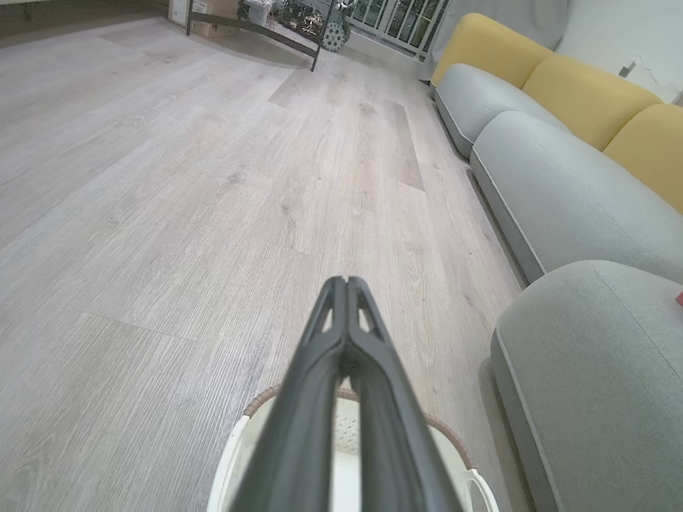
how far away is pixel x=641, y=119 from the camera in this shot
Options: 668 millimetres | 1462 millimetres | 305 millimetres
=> 1462 millimetres
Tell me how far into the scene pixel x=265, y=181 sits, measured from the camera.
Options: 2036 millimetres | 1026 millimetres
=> 1026 millimetres
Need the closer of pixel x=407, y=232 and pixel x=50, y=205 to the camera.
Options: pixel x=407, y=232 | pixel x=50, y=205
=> pixel x=50, y=205
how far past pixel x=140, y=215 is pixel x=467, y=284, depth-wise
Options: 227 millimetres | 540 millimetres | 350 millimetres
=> 227 millimetres
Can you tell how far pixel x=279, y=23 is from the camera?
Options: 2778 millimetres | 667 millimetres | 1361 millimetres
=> 2778 millimetres
